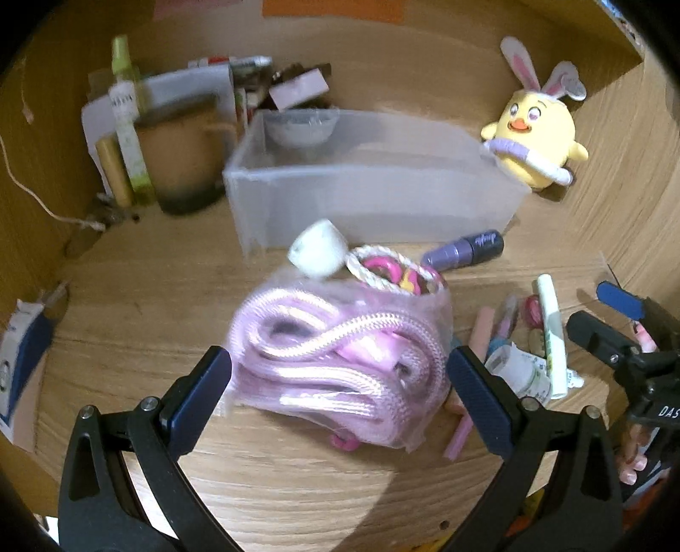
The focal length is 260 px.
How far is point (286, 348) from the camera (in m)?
0.115
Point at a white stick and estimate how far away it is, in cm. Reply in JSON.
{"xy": [556, 353], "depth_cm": 13.2}
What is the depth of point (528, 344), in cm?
16.6
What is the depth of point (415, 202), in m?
0.191
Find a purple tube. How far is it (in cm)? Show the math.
Position in the image: (471, 250)
Edges: (459, 238), (466, 266)
Span in the image = √((466 − 459)² + (266 − 238)²) = 29 px
Actual span ≈ 2.4 cm
Depth = focal length × actual span / span in the image = 260 × 2.4 / 29 = 21.5 cm
